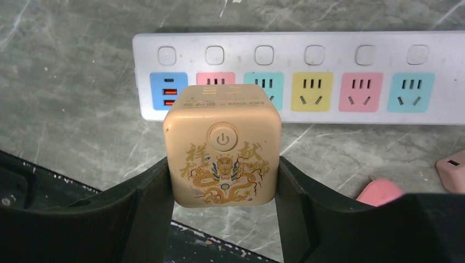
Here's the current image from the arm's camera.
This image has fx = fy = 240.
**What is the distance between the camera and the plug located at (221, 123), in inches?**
4.3 in.

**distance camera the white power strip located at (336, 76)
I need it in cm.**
20.2 cm.

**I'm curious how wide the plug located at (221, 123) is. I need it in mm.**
54 mm.

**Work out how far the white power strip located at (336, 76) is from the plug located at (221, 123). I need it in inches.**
5.4 in.

